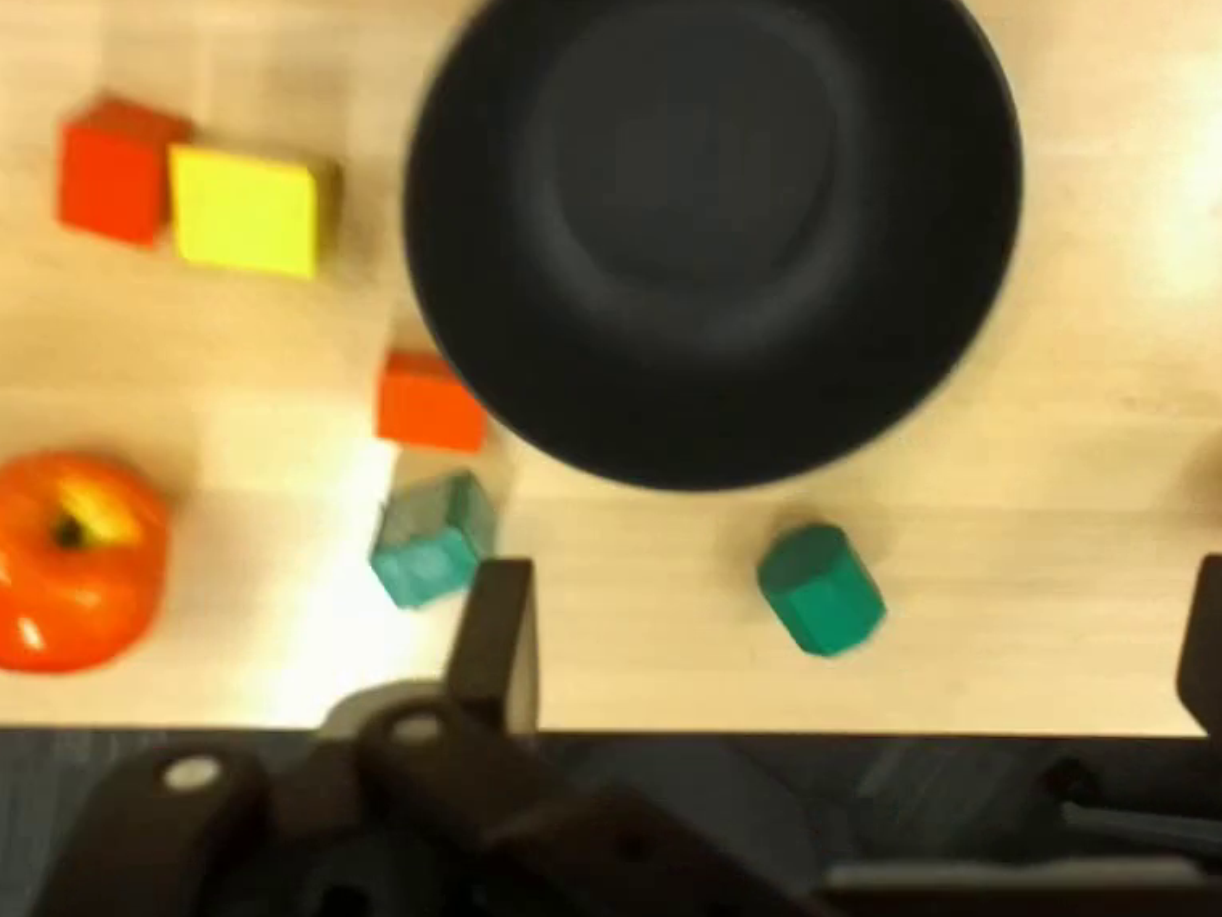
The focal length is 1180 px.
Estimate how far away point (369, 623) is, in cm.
48.1
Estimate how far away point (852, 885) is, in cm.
9.4
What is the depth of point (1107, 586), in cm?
48.8
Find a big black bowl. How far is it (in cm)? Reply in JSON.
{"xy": [708, 153], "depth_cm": 37.1}
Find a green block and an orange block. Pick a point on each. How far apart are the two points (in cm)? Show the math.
Green block: at (822, 591), depth ≈ 43.5 cm
Orange block: at (430, 404), depth ≈ 40.2 cm
Offset across the image ≈ 15.2 cm
Depth offset = 43.5 - 40.2 = 3.3 cm
Total distance = √(offset across the image² + depth offset²) = √(15.2² + 3.3²) = 15.6 cm
